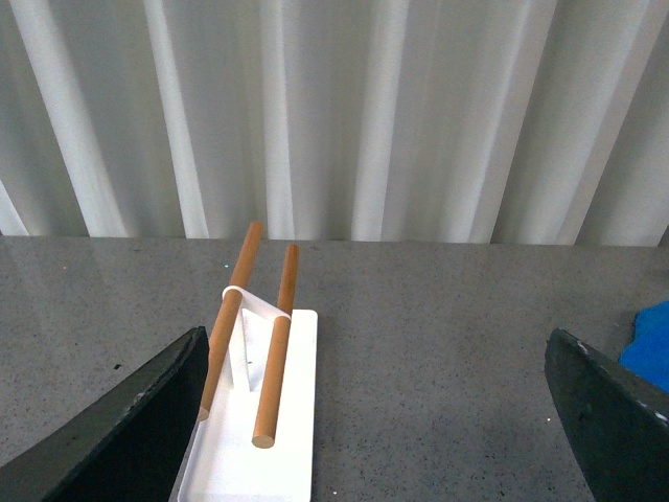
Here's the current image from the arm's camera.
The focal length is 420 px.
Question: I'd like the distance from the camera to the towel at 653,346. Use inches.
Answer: 19.3 inches.

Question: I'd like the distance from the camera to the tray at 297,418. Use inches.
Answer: 15.7 inches.

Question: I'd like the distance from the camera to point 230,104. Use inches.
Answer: 23.5 inches.

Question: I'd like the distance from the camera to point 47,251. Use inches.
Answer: 25.1 inches.

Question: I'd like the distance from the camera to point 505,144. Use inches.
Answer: 24.4 inches.

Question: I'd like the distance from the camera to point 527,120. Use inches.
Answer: 24.6 inches.

